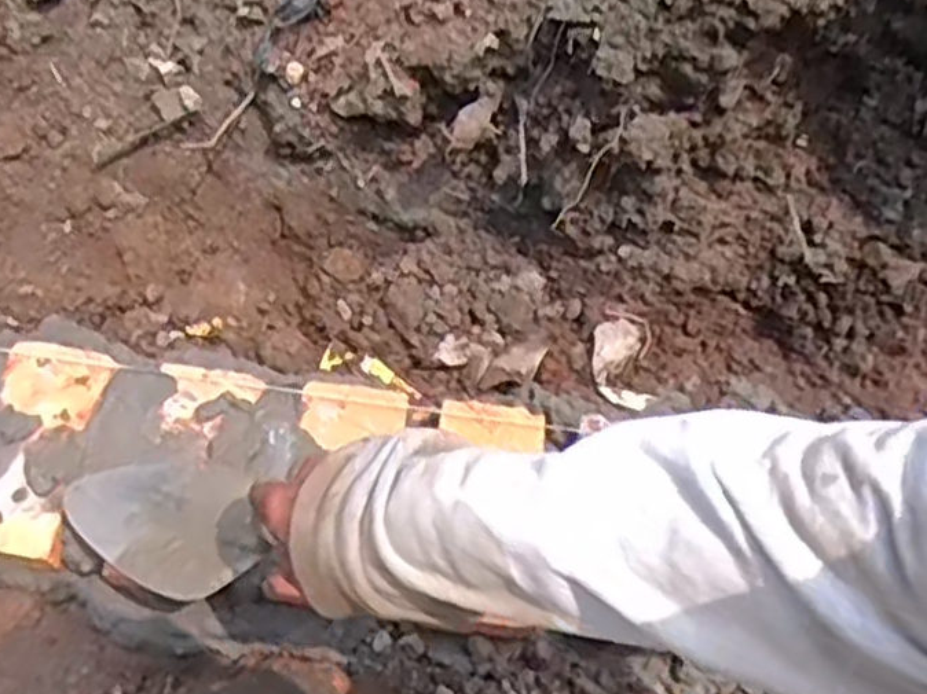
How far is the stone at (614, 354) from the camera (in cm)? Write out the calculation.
Edges: (618, 318), (617, 376)
Physical size ~ 4.5 cm
Size in pixels = sqrt((618 - 617)**2 + (376 - 318)**2) = 58 px
Focal length ~ 970 px
Distance = focal length * physical size / size in pixels = 970 * 4.5 / 58 = 75.3 cm
